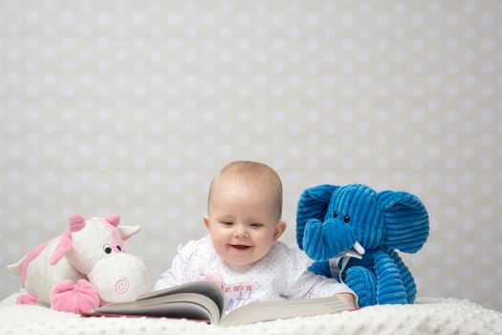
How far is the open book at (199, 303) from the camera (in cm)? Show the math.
Edges: (82, 314), (348, 306)
True span ≈ 36.9 cm
Span in the image = sqrt((348 - 82)^2 + (314 - 306)^2) = 266 px
Focal length ≈ 1150 px
Distance from the camera = focal length * true span / span in the image = 1150 * 36.9 / 266 = 159.5 cm
